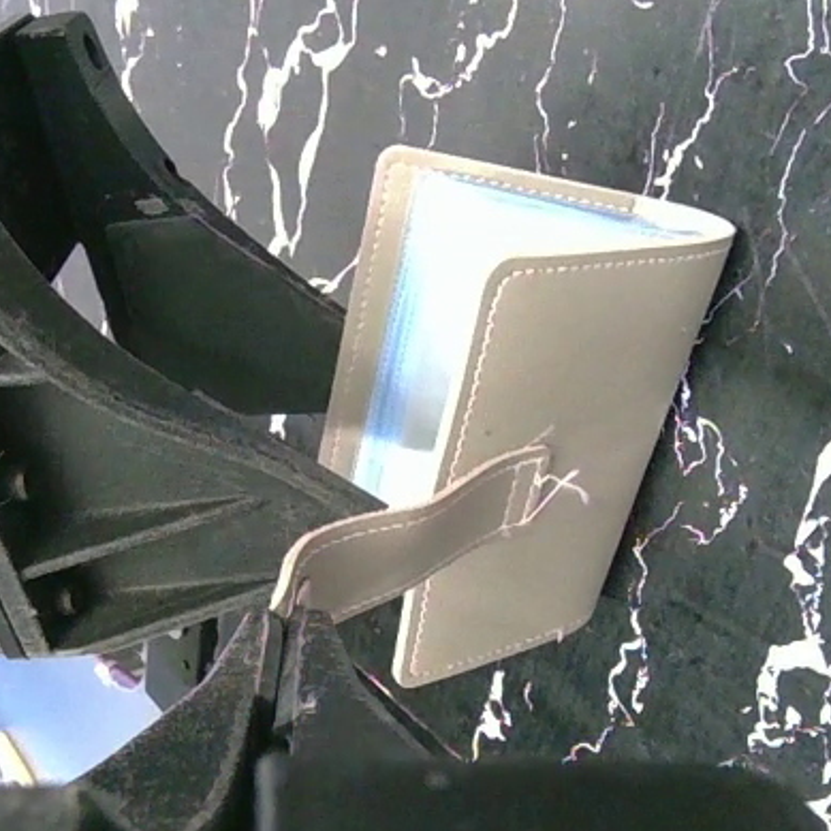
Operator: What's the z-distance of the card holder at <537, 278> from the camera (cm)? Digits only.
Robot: 17.5
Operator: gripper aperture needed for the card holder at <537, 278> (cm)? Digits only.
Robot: 7.9
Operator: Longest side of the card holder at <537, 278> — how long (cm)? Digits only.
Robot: 12.3
